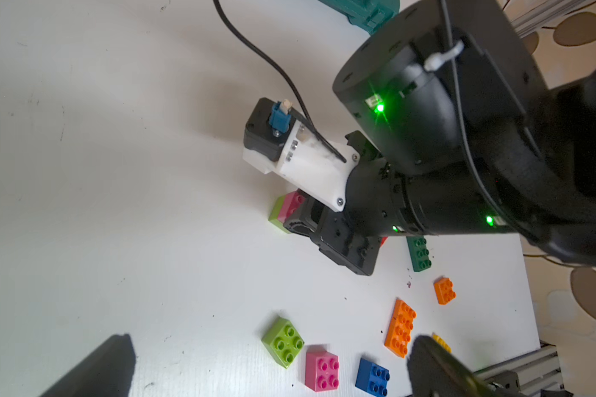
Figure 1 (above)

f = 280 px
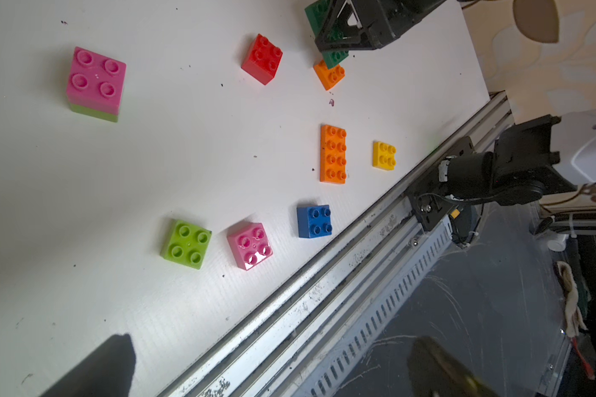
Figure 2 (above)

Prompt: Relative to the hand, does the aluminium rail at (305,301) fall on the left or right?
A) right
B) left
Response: A

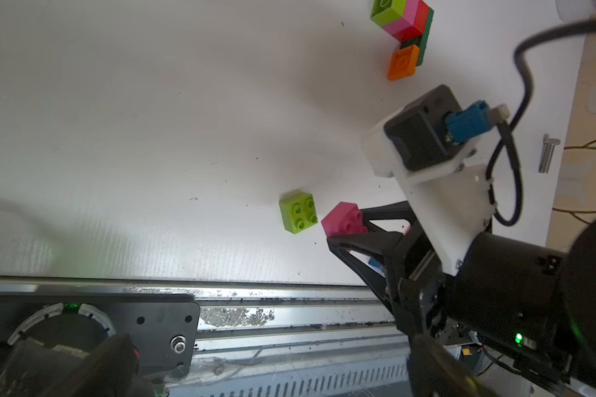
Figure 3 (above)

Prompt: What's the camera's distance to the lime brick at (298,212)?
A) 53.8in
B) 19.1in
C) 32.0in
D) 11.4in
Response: D

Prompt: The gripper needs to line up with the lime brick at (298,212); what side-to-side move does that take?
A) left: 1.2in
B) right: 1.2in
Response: B

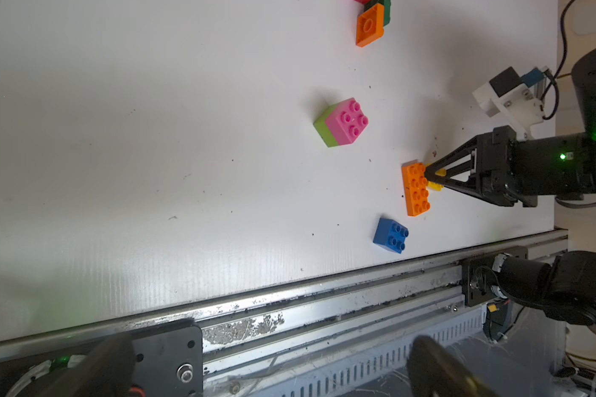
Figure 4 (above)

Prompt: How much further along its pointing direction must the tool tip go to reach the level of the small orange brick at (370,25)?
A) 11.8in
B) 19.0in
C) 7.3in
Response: A

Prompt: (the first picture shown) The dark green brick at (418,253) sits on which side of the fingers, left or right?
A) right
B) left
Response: A

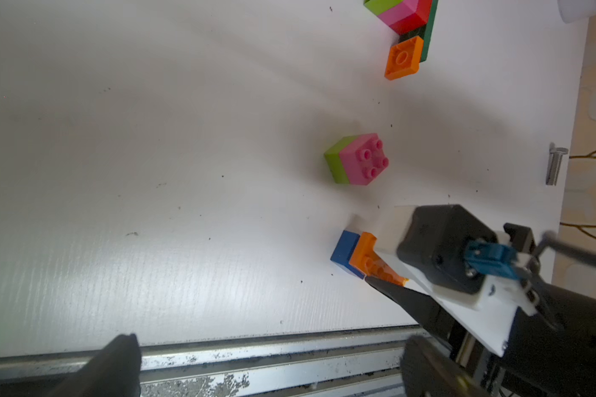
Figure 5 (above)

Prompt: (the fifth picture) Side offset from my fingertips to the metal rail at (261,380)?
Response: left: 0.3in

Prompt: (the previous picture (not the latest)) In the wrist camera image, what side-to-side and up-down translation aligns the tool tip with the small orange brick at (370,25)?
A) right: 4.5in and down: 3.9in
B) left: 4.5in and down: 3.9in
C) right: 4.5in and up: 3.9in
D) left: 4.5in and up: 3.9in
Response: C

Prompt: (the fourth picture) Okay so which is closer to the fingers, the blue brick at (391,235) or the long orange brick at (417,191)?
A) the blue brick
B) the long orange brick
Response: A

